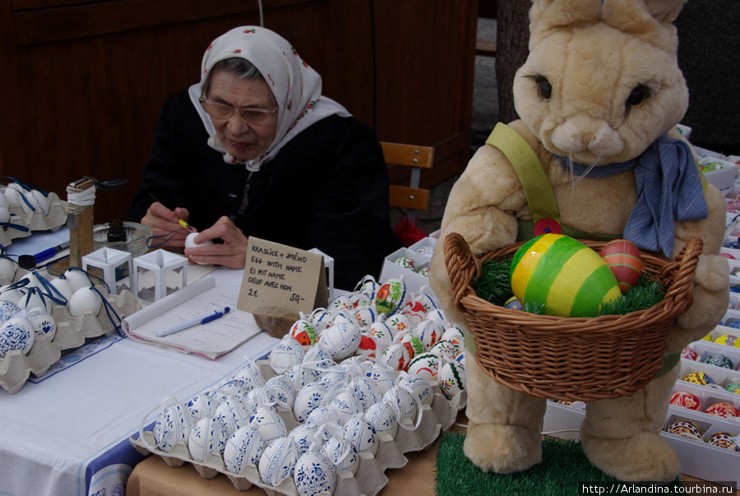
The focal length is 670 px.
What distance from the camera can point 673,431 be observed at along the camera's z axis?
52.9 inches

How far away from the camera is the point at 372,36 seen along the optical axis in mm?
4289

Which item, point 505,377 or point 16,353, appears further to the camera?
point 16,353

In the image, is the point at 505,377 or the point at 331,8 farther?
the point at 331,8

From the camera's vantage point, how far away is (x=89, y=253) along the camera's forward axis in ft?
5.81

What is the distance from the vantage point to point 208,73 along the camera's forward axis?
215cm

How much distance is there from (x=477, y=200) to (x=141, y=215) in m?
1.58

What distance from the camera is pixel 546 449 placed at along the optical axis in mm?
1275

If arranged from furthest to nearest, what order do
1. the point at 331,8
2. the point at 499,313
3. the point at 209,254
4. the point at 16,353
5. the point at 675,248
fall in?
1. the point at 331,8
2. the point at 209,254
3. the point at 16,353
4. the point at 675,248
5. the point at 499,313

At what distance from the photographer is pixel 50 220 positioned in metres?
2.03

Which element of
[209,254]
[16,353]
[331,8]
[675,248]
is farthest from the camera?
[331,8]

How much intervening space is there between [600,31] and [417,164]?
66.6 inches

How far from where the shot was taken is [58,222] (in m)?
2.05

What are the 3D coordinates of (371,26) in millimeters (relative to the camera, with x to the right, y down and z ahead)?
(8, -1399, 4262)

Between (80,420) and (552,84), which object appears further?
(80,420)

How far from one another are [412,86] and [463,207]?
152 inches

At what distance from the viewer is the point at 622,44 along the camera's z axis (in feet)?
3.45

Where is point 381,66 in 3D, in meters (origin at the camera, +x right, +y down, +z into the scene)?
(0.08, -1.21, 4.50)

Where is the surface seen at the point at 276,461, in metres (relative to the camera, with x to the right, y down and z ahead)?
(-0.15, 0.35, 1.10)

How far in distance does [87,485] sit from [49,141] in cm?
178

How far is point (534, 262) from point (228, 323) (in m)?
0.88

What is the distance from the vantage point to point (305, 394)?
1.29m

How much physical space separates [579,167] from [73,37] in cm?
215
